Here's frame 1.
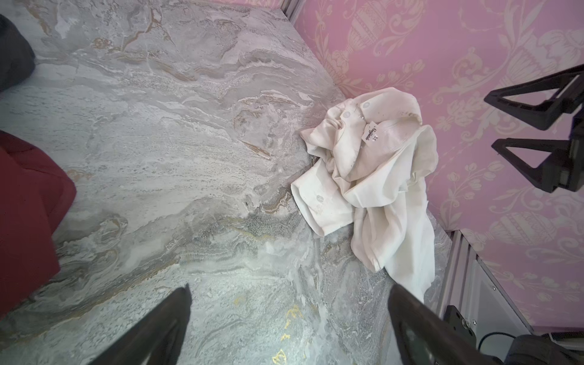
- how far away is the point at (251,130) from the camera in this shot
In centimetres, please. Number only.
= 33.1
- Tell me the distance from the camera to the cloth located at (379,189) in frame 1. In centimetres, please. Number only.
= 30.6
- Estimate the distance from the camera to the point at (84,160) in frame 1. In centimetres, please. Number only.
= 20.9
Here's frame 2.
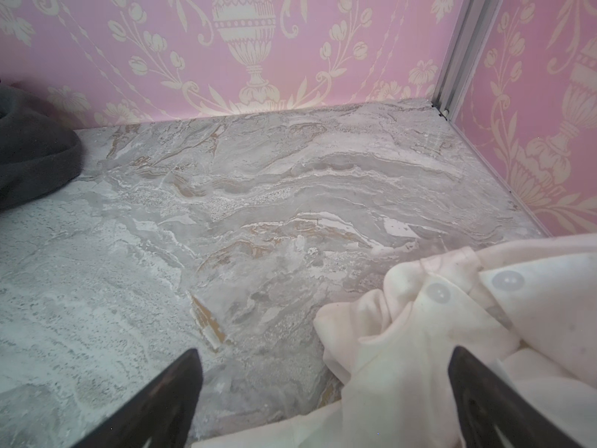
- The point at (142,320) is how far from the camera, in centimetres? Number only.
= 21.3
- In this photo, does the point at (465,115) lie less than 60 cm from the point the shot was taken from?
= yes
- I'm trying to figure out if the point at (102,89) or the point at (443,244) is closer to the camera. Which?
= point at (443,244)
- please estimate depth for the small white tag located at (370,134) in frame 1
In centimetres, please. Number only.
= 33.2
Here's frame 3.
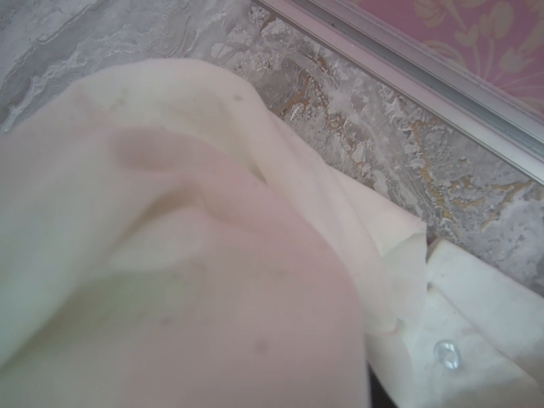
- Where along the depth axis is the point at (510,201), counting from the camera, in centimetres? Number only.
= 11.1
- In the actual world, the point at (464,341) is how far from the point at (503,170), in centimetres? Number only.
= 8.7
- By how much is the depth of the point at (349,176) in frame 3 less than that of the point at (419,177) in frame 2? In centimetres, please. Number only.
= 15.5
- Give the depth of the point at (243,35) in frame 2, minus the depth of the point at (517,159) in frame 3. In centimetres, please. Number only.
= 24.0
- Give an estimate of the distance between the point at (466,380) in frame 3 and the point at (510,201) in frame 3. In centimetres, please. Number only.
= 8.8
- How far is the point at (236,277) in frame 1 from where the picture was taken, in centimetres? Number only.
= 23.4
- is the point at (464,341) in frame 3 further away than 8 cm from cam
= yes
